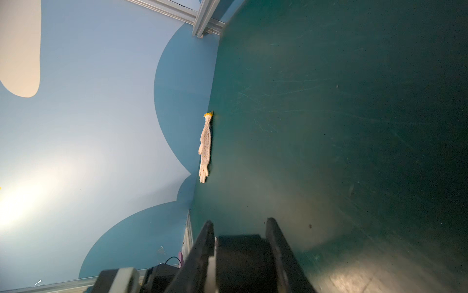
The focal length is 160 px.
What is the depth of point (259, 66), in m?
0.286
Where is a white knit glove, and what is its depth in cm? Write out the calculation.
Location: (205, 147)
Edge pixels: (202, 182), (207, 113)
Size in pixels = sqrt((207 - 202)^2 + (182 - 113)^2) = 69 px
Physical size ≈ 22.1 cm
Distance = focal length * physical size / size in pixels = 160 * 22.1 / 69 = 51.2 cm
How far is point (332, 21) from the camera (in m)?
0.156
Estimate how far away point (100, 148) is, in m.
0.587
